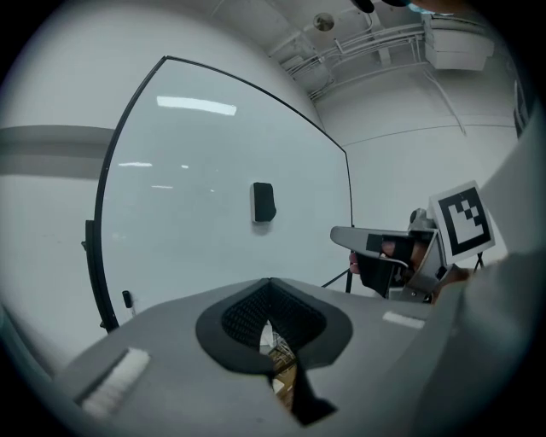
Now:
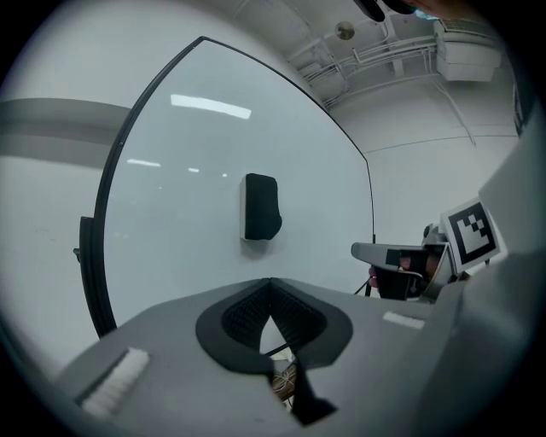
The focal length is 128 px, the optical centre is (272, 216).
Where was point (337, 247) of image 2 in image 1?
[299, 237]
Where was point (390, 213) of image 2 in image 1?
[376, 203]
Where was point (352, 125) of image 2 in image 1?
[338, 116]
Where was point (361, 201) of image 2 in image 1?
[334, 193]
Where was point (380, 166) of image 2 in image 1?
[365, 156]
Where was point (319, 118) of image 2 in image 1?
[282, 115]
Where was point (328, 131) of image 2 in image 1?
[291, 127]
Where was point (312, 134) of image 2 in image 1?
[270, 133]
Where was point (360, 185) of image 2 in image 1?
[333, 177]
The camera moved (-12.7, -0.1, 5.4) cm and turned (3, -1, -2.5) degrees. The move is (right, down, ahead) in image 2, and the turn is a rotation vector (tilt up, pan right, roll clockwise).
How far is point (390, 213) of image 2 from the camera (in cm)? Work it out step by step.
In image 1: (376, 203)
Lens distortion: too large to triangulate
Estimated depth ~ 116.8 cm
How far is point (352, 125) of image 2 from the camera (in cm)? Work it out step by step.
In image 1: (338, 116)
Lens distortion: too large to triangulate
Estimated depth ~ 146.7 cm
